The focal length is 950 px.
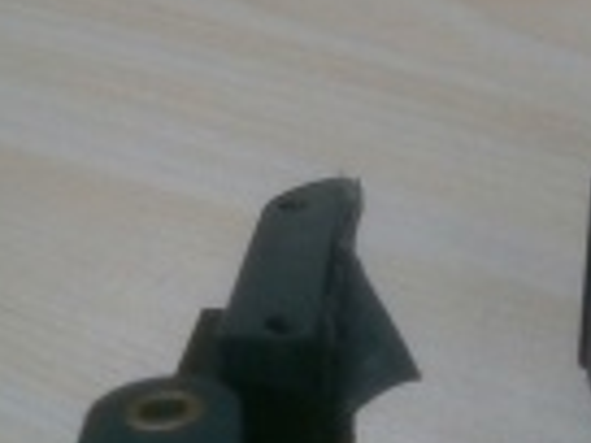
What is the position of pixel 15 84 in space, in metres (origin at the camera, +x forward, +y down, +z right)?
(0.224, -0.032, -0.064)

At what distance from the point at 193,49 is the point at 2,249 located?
2.29 inches

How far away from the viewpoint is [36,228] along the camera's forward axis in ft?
0.64

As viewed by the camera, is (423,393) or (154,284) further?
(154,284)

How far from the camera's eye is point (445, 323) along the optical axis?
0.495 feet

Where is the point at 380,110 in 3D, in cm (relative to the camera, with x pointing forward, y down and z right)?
(18.1, -2.1, 1.7)

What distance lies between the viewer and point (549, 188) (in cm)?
15.8

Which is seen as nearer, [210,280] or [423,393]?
[423,393]

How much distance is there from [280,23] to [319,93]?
0.080 feet

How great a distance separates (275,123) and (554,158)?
0.06m

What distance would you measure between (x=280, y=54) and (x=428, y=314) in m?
0.07

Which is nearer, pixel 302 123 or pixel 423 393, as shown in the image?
pixel 423 393

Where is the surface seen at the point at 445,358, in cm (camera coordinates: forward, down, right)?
(14.8, 2.1, 2.4)

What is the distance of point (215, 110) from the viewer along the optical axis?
0.20m

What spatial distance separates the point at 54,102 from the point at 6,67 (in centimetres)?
2.2

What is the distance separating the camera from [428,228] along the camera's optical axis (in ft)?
0.53

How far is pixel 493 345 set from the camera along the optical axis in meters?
0.15

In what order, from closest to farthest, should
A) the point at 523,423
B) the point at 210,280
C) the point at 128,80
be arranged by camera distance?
the point at 523,423
the point at 210,280
the point at 128,80

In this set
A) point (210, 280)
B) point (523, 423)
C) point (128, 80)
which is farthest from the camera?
point (128, 80)

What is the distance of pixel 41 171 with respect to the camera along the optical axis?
203 millimetres

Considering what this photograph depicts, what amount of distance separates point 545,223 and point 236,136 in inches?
2.60

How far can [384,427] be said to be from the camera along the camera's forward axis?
14.5cm

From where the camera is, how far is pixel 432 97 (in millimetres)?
178
